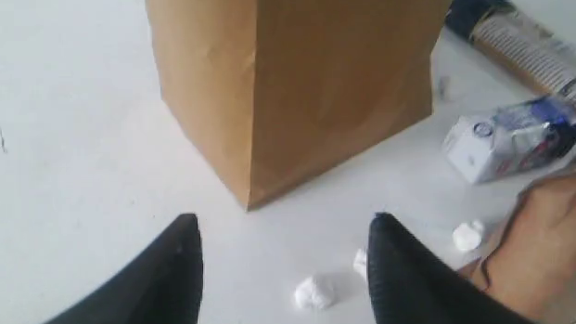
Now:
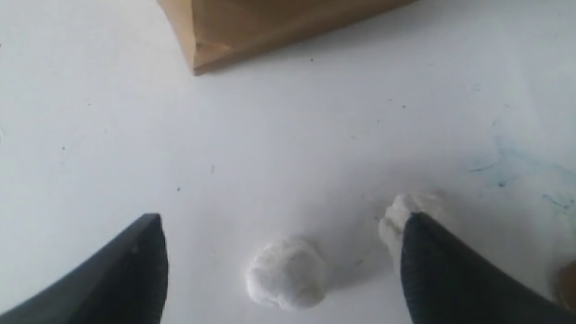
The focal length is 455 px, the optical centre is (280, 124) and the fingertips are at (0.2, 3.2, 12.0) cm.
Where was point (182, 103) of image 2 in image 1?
[243, 227]
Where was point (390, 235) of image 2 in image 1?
[360, 267]
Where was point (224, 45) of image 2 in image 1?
[262, 190]
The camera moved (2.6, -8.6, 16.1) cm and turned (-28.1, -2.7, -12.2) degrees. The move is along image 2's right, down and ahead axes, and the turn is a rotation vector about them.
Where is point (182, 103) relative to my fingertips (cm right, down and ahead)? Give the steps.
In image 1: (243, 227)
Lens distortion: small
Without the rotation = (243, 227) rotated by (28.1, 2.7, 12.2) degrees = (268, -7)
Parallax in y = -7 − 103 = -110 px
Pixels from centre = -7 − 124 = -131 px
Depth = (focal length × move down − pixels from centre × move ahead) / parallax = (455 × (-8.6) − (-131) × 16.1) / (-110) = (-3913 − (-2109.1)) / (-110) = -1803.9 / (-110) = 16.4 cm
Right of the camera = (x − centre x) × depth / focal length = (182 − 280) × 16.4 / 455 = -3.5 cm
Down from the camera = (y − centre y) × depth / focal length = (103 − 124) × 16.4 / 455 = -0.8 cm
Offset = (right, down, depth) − fingertips = (-3.5, -0.8, 16.4) − (0.2, 3.2, 12.0) = (-3.7, -4.0, 4.4) cm
Would closing now pinch that exact spot? no
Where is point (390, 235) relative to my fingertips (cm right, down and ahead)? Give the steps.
In image 1: (360, 267)
Lens distortion: small
Without the rotation = (360, 267) rotated by (28.1, 2.7, 12.2) degrees = (372, 56)
Parallax in y = 56 − 235 = -179 px
Pixels from centre = 56 − 124 = -68 px
Depth = (focal length × move down − pixels from centre × move ahead) / parallax = (455 × (-8.6) − (-68) × 16.1) / (-179) = (-3913 − (-1094.8)) / (-179) = -2818.2 / (-179) = 15.7 cm
Right of the camera = (x − centre x) × depth / focal length = (390 − 280) × 15.7 / 455 = 3.8 cm
Down from the camera = (y − centre y) × depth / focal length = (235 − 124) × 15.7 / 455 = 3.8 cm
Offset = (right, down, depth) − fingertips = (3.8, 3.8, 15.7) − (0.2, 3.2, 12.0) = (3.6, 0.6, 3.7) cm
Would closing now pinch that exact spot? no
